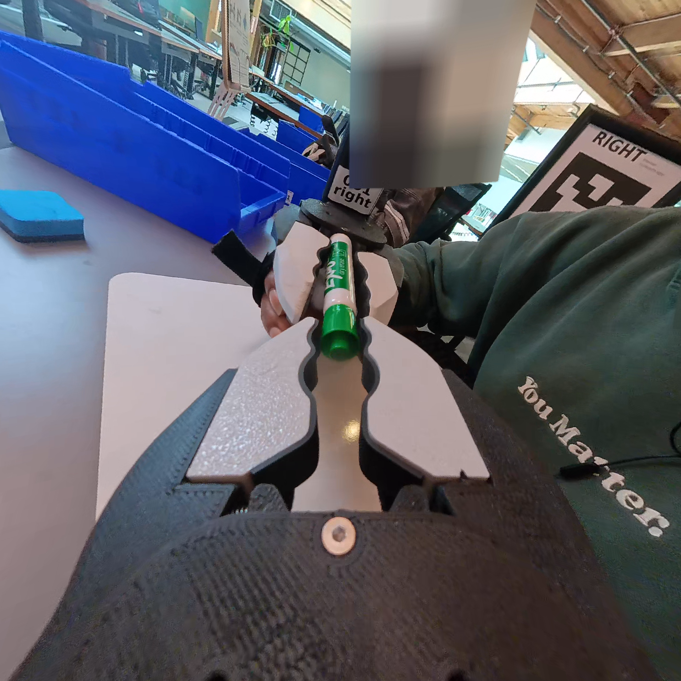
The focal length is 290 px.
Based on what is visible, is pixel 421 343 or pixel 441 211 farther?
pixel 441 211

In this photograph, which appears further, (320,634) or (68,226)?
(68,226)

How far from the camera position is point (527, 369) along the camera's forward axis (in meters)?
0.278

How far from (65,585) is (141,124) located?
38.9cm

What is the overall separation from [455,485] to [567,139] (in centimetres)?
85.0

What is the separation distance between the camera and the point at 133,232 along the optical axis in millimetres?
321

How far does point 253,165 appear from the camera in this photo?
49.2 cm

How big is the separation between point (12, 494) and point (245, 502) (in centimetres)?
15.4

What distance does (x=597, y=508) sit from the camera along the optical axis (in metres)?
0.197

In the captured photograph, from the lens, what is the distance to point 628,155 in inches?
22.04

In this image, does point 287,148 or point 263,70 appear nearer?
point 287,148

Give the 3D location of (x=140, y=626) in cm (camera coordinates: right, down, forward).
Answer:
(-2.8, 4.0, 4.0)

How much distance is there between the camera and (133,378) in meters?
0.199

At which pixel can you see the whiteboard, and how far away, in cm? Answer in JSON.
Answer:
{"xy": [166, 350], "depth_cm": 22.7}

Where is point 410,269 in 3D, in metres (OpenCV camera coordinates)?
(0.103, -0.105, 0.418)

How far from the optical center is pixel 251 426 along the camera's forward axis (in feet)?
0.244

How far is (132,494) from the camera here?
59 millimetres

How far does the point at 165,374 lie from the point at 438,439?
8.24 inches
